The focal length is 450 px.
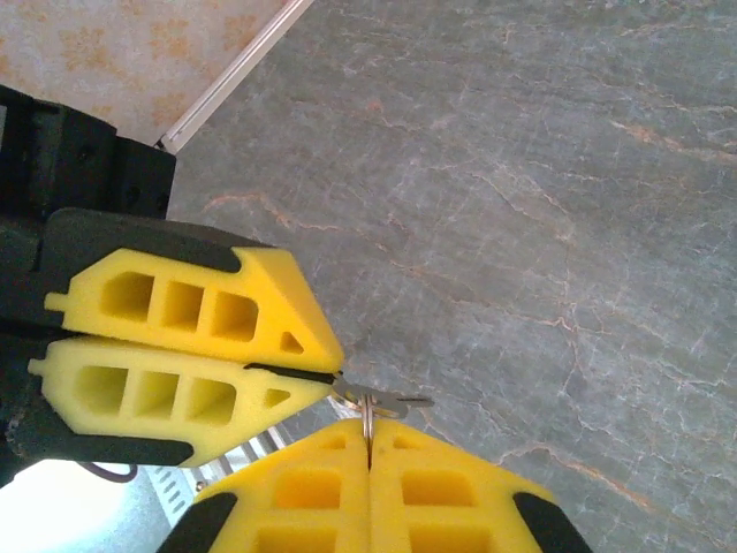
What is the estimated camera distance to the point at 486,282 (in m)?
0.373

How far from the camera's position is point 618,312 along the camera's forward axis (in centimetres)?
33.1

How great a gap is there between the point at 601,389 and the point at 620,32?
0.296 meters

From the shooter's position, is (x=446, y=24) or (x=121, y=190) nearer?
(x=121, y=190)

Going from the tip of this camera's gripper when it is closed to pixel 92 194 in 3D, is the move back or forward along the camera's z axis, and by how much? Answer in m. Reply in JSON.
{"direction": "forward", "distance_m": 0.037}

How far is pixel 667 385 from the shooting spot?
1.017 ft

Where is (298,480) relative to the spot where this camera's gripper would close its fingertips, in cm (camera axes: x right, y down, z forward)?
(-1.2, -0.2, -2.2)

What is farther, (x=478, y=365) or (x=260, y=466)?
(x=478, y=365)

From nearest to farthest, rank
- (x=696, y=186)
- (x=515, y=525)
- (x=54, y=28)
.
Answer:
(x=515, y=525) < (x=696, y=186) < (x=54, y=28)

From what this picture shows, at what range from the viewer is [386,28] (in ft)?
1.549

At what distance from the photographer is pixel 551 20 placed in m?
0.403

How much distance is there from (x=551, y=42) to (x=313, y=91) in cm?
24.2

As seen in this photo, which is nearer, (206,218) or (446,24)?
(446,24)

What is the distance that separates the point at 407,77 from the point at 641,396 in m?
0.349

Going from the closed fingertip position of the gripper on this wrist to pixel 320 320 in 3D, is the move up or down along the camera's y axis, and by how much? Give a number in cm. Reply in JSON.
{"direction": "up", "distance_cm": 2.2}

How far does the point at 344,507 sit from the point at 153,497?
1.606 feet

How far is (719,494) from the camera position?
286 millimetres

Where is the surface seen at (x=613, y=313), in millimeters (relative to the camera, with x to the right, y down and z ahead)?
(178, 31, 332)

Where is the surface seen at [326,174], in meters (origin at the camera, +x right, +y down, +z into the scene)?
(-0.048, -0.100, 0.458)

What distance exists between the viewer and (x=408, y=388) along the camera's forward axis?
377 mm

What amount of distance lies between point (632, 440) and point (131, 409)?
32.6 cm

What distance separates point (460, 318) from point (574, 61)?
9.59 inches

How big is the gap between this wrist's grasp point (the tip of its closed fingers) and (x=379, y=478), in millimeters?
26

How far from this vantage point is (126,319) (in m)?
0.099

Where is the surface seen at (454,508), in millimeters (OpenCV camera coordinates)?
(11, 32, 60)

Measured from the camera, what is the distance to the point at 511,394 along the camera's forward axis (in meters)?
0.346

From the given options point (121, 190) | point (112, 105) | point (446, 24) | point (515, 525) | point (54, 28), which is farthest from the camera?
point (112, 105)
